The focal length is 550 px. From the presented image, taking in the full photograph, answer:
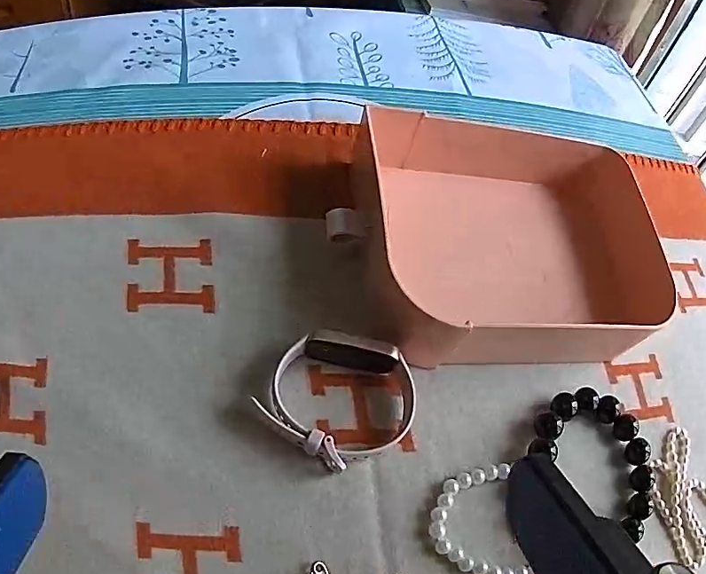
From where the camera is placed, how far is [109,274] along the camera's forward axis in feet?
0.87

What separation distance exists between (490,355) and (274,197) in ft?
0.48

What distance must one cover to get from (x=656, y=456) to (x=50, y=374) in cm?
33.5

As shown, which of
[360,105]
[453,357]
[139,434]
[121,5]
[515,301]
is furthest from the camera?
[121,5]

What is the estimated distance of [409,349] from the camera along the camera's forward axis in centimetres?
26.1

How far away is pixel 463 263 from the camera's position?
30.8 centimetres

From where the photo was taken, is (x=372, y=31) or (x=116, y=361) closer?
(x=116, y=361)

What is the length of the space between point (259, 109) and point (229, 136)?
0.03 m

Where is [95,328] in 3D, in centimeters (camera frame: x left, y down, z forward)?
(12.7, 2.0, 24.9)

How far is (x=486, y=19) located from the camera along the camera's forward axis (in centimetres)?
79.2

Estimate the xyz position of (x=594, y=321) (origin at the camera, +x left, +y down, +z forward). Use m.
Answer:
(-0.147, 0.020, 0.308)

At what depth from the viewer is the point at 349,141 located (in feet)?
1.11

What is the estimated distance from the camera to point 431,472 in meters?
0.25

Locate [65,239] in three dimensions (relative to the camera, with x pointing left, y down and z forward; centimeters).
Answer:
(15.7, -2.7, 26.9)

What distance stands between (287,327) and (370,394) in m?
0.05

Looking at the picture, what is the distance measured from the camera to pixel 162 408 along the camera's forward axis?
23.8 centimetres

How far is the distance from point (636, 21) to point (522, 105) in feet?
1.36

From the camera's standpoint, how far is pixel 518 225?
0.33 meters

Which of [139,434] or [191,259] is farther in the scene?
[191,259]

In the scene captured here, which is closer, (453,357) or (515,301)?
(453,357)

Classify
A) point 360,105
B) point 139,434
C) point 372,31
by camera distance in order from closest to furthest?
point 139,434, point 360,105, point 372,31

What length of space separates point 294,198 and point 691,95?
85.2cm

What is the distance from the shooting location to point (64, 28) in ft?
1.19
